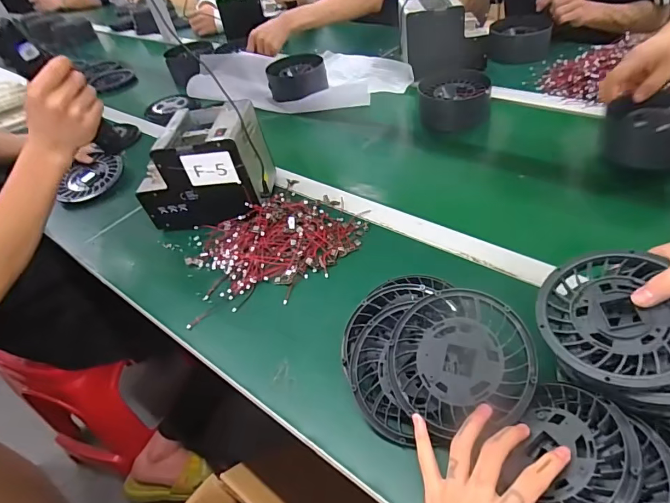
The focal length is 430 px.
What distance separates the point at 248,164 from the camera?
66.3cm

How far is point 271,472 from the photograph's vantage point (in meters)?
1.30

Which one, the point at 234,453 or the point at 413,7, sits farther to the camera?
the point at 234,453

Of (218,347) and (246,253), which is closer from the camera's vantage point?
(218,347)

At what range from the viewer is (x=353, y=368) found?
428 mm

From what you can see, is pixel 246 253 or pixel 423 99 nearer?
pixel 246 253

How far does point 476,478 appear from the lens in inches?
12.72

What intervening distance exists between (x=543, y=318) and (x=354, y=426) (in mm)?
214

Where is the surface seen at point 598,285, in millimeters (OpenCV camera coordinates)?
(247, 32, 384)

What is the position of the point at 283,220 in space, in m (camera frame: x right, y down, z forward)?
(-0.077, -0.047, 0.664)

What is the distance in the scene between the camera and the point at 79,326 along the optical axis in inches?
42.09

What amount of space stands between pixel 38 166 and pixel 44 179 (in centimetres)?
1.9

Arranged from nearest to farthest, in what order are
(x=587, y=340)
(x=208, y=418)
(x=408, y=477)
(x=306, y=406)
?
(x=587, y=340) < (x=408, y=477) < (x=306, y=406) < (x=208, y=418)

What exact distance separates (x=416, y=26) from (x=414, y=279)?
2.330 ft

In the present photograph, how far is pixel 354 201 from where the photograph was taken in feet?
2.30

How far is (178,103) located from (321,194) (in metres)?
0.68

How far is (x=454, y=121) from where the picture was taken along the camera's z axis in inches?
34.41

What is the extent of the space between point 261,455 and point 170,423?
29.0cm

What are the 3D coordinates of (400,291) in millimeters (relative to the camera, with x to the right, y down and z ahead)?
(73, 44, 468)

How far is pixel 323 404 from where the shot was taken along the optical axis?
0.46 meters

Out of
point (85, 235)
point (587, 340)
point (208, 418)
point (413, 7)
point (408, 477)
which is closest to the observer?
point (587, 340)

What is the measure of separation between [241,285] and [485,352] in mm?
346

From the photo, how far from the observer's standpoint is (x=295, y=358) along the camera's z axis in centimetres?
50.6
